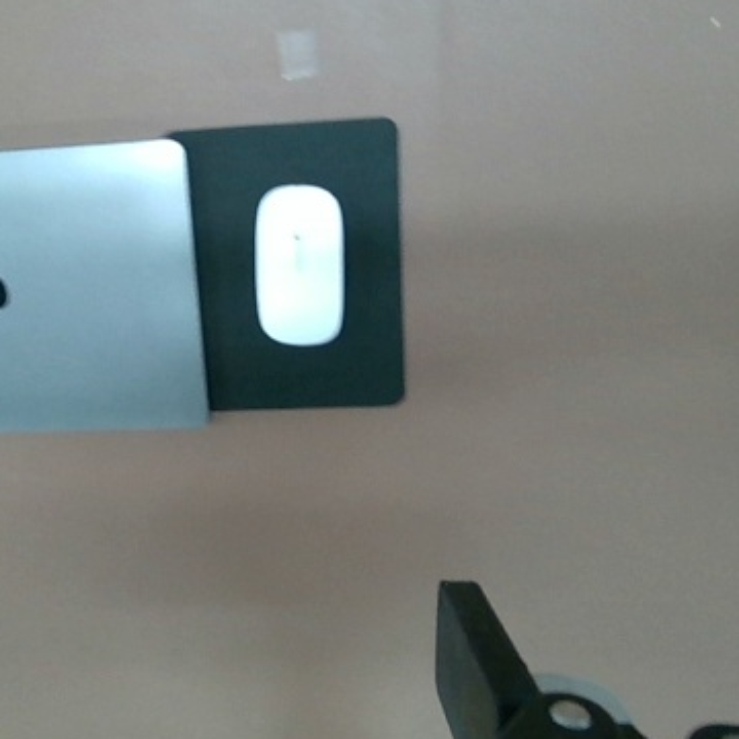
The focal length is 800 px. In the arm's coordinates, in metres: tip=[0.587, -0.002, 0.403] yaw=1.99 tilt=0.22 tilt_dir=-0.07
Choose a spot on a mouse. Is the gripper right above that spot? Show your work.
Mouse: pixel (300, 218)
Going straight down, the gripper lands at: (300, 223)
Offset right in the picture ≈ 0.000 m
Offset up in the picture ≈ 0.003 m
Picture right, in the arm's axes = (cos(yaw), sin(yaw)) = (cos(1.99), sin(1.99)) = (-0.407, 0.913)
Picture up, in the arm's axes = (-sin(yaw), cos(yaw)) = (-0.913, -0.407)
Move = offset right · picture right + offset up · picture up = 0.000 · (-0.407, 0.913) + 0.003 · (-0.913, -0.407) = (-0.003, -0.001) m
New position = tip + move = (0.587, -0.002) + (-0.003, -0.001) = (0.584, -0.003) m
Distance to move = √((-0.003)² + (-0.001)²) = 0.003 m
Lined up (within 0.02 m)? 0.003 < 0.02, so yes
